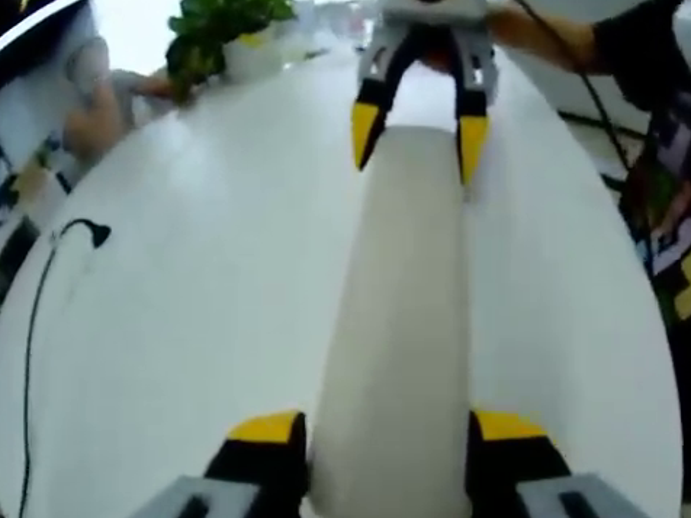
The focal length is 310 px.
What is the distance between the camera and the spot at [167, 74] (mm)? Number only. 690
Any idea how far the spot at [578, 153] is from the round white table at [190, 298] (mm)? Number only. 396
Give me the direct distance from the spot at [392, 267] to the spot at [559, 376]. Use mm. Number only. 108
